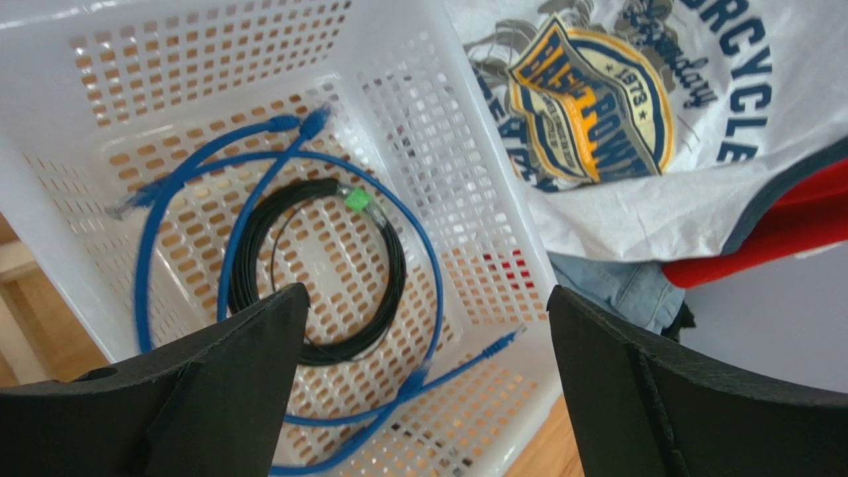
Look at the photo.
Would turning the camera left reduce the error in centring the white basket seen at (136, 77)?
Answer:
Yes
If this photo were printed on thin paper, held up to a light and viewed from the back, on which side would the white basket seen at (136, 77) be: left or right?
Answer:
Right
